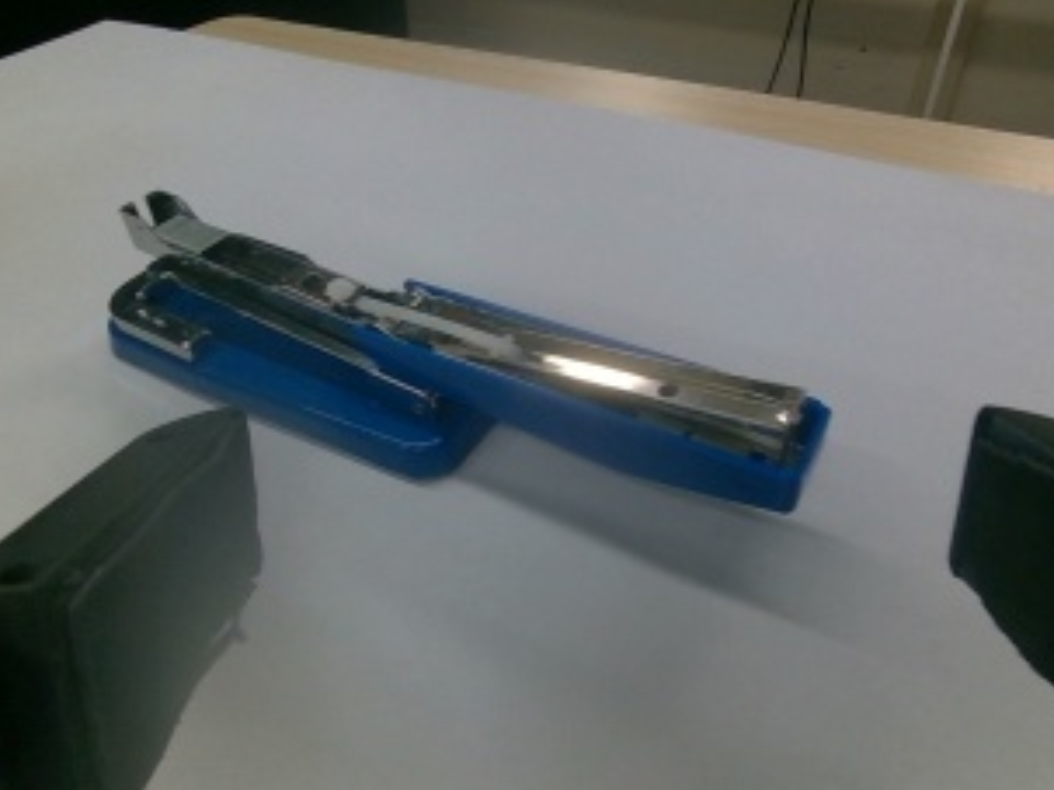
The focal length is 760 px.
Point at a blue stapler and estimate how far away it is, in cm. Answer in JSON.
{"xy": [384, 370], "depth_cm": 19.5}
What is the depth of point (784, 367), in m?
0.217
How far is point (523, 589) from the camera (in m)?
0.168
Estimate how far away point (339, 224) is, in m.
0.294
